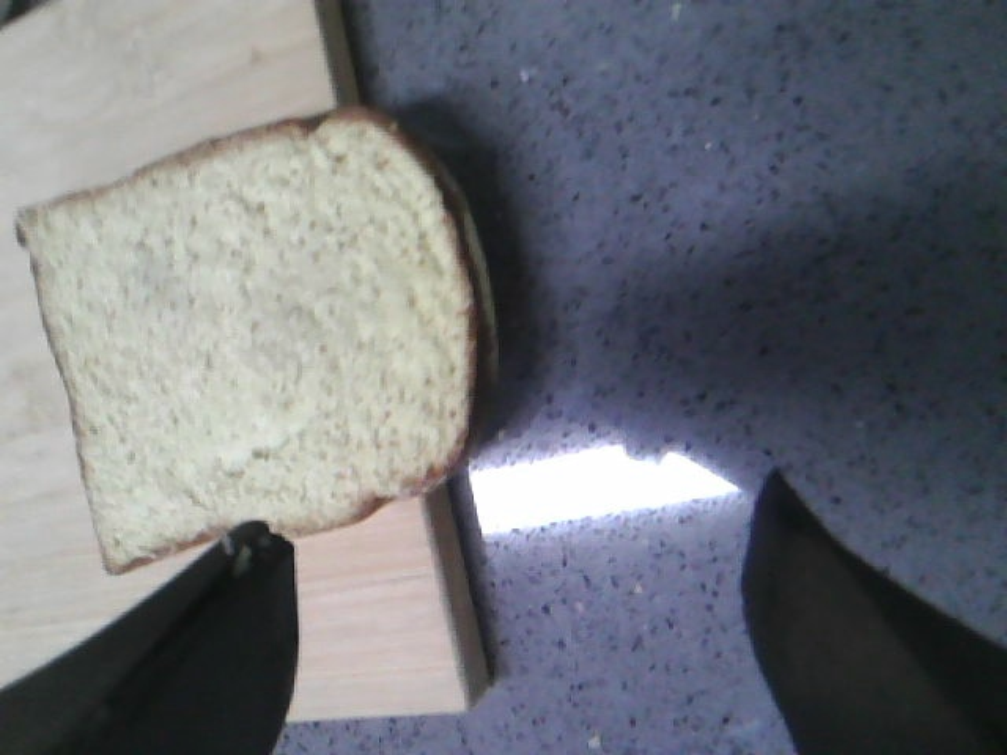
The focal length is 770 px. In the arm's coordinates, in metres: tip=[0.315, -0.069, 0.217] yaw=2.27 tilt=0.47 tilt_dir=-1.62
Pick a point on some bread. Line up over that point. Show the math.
Bread: pixel (260, 302)
Spot straight below the gripper: (648, 455)
Gap right in the picture ≈ -0.100 m
Gap up in the picture ≈ 0.045 m
Picture right, in the arm's axes = (cos(yaw), sin(yaw)) = (cos(2.27), sin(2.27)) = (-0.644, 0.765)
Picture up, in the arm's axes = (-sin(yaw), cos(yaw)) = (-0.765, -0.644)
Move = gap right × picture right + gap up × picture up = -0.100 × (-0.644, 0.765) + 0.045 × (-0.765, -0.644) = (0.030, -0.105) m
Goal = tip + move = (0.315, -0.069) + (0.030, -0.105) = (0.345, -0.174) m
Length of the move = √(0.030² + (-0.105)²) = 0.109 m
Lined up before the move (within 0.02 m)? 0.109 ≥ 0.02, so no
